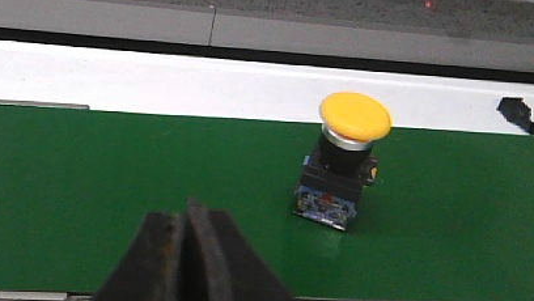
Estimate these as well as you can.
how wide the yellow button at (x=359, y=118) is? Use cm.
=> 3.8 cm.
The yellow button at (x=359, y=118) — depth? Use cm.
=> 34.8 cm.
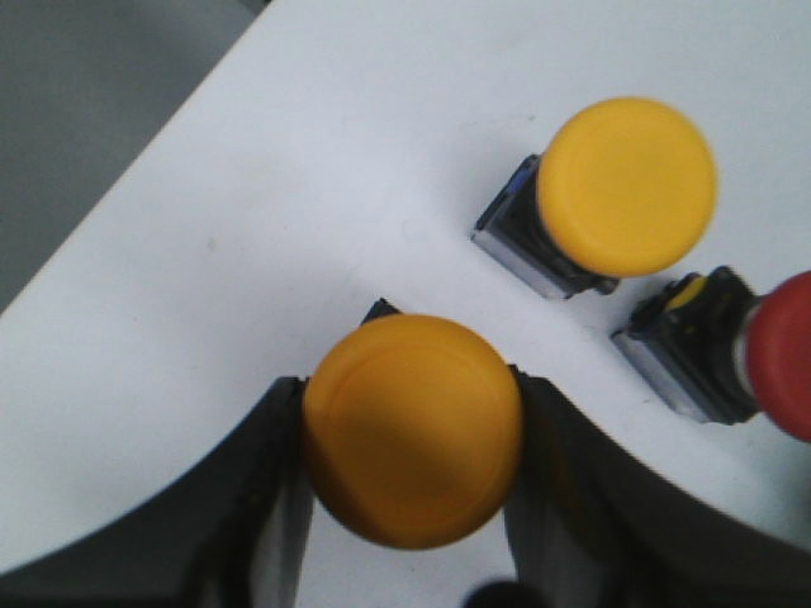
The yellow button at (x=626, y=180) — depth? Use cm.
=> 13.0 cm.
